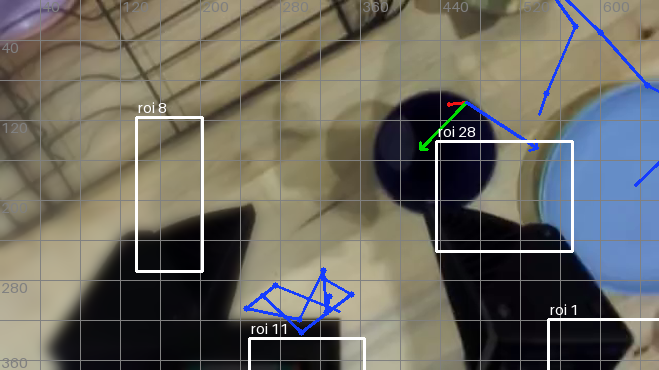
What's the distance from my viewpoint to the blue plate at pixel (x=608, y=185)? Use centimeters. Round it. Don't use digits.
Thirty-two centimetres.

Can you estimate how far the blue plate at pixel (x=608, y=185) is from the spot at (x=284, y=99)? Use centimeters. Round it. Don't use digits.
Twenty-nine centimetres.

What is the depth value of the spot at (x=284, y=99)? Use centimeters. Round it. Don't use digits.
Thirty-three centimetres.

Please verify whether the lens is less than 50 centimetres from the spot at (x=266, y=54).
Yes.

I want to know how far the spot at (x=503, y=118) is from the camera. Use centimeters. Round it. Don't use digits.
Thirty-two centimetres.

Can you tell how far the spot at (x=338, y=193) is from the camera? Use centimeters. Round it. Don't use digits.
Thirty-four centimetres.

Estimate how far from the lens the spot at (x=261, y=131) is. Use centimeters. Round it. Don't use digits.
Thirty-three centimetres.

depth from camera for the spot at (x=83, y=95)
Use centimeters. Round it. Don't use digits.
Thirty-three centimetres.

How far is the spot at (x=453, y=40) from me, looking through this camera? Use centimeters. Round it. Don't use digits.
Thirty-one centimetres.

